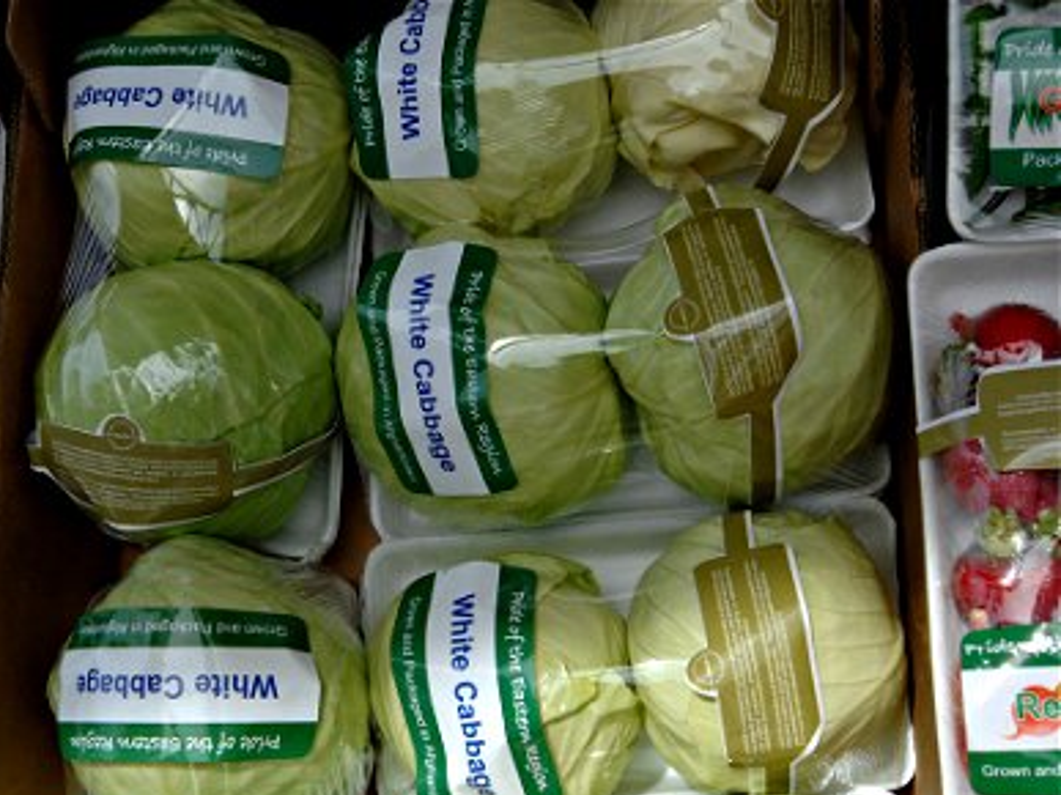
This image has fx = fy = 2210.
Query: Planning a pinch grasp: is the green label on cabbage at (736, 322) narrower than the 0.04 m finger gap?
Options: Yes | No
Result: No
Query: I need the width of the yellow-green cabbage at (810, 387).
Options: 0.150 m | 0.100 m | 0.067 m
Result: 0.150 m
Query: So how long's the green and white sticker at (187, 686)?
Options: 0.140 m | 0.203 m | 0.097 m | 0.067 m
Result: 0.140 m
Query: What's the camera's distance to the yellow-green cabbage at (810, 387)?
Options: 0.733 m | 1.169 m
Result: 1.169 m
